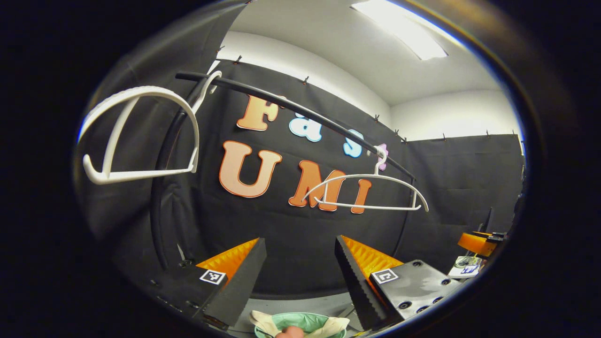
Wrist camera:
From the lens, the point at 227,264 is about 8.6 cm away.
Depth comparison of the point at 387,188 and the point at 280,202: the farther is the point at 387,188.
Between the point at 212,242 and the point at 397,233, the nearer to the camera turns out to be the point at 212,242.
